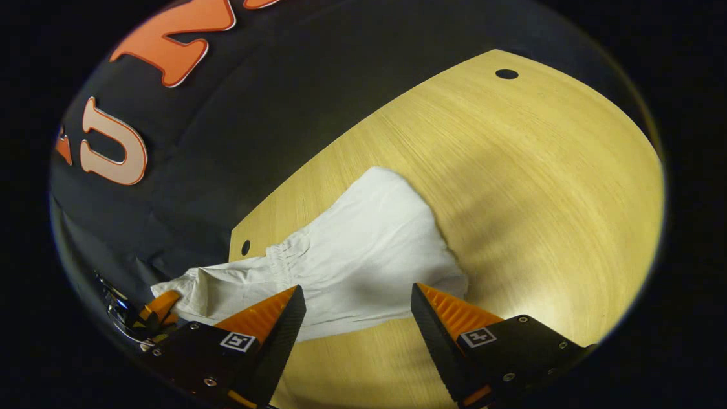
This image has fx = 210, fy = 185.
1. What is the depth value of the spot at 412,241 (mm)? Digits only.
226
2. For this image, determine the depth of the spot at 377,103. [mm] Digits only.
451
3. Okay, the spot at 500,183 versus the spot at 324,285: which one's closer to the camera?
spot at 500,183
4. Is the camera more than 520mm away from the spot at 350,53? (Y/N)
N
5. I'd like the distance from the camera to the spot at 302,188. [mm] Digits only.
514
